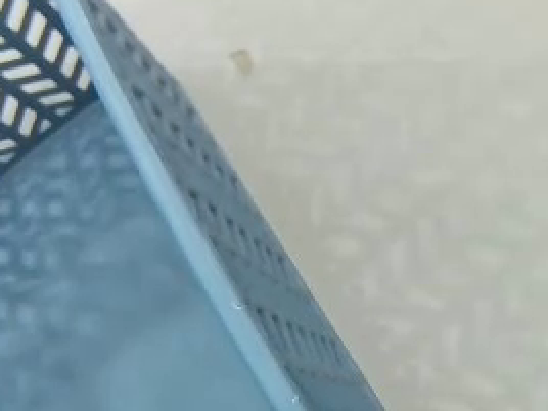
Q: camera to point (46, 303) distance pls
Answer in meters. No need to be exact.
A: 0.29 m.
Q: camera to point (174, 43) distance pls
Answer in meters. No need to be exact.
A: 0.31 m.
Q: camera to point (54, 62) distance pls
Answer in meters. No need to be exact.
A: 0.28 m.
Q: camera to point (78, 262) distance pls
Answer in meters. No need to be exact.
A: 0.29 m.
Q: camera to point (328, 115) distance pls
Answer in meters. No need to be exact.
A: 0.28 m.
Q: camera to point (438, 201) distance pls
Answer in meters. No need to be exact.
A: 0.25 m.
